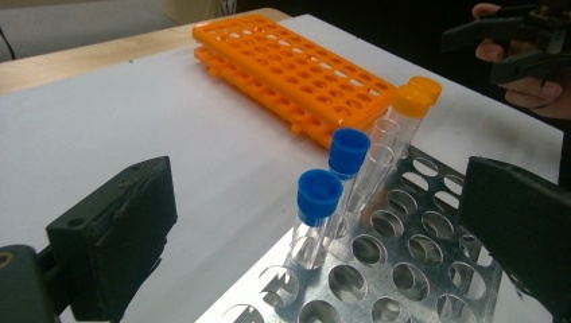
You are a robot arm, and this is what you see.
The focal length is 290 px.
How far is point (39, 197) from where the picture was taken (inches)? 8.6 in or so.
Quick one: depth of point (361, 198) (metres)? It's 0.176 m away.
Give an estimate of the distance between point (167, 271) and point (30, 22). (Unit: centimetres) About 171.4 cm, straight-line.
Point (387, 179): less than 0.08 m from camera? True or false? False.
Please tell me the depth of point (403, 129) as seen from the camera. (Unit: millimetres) Its depth is about 176 mm.
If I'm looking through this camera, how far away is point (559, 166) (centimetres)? Roughly 37.8 cm from the viewpoint.
